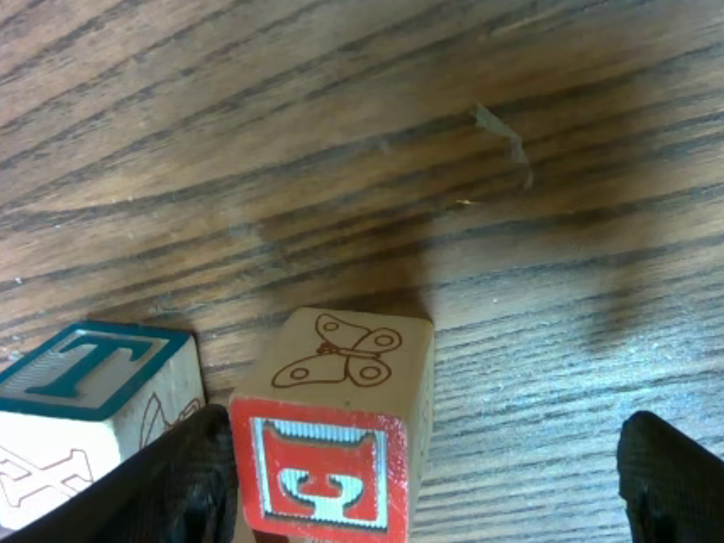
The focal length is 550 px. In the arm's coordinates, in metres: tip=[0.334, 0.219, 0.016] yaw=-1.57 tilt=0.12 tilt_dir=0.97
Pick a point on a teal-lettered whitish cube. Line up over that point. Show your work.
Teal-lettered whitish cube: pixel (73, 411)
Spot straight below the gripper: (443, 419)
Offset right in the image ~ -0.066 m
Offset up in the image ~ 0.002 m
Image right, in the arm's axes = (cos(yaw), sin(yaw)) = (cos(-1.57), sin(-1.57)) = (0.001, -1.000)
Image up, in the arm's axes = (-sin(yaw), cos(yaw)) = (1.000, 0.001)
Move = offset right * image right + offset up * image up = -0.066 * (0.001, -1.000) + 0.002 * (1.000, 0.001) = (0.002, 0.066) m
Goal = tip + move = (0.334, 0.219) + (0.002, 0.066) = (0.336, 0.285) m
Distance to move = sqrt(0.002**2 + 0.066**2) = 0.066 m
Lined up to begin with (within 0.02 m)? 0.066 >= 0.02, so no
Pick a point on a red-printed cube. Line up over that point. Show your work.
Red-printed cube: pixel (328, 450)
Spot straight below the gripper: (443, 419)
Offset right in the image ~ -0.017 m
Offset up in the image ~ 0.004 m
Image right, in the arm's axes = (cos(yaw), sin(yaw)) = (cos(-1.57), sin(-1.57)) = (0.001, -1.000)
Image up, in the arm's axes = (-sin(yaw), cos(yaw)) = (1.000, 0.001)
Move = offset right * image right + offset up * image up = -0.017 * (0.001, -1.000) + 0.004 * (1.000, 0.001) = (0.004, 0.017) m
Goal = tip + move = (0.334, 0.219) + (0.004, 0.017) = (0.338, 0.236) m
Distance to move = sqrt(0.004**2 + 0.017**2) = 0.017 m
Lined up to begin with (within 0.02 m)? 0.017 < 0.02, so yes
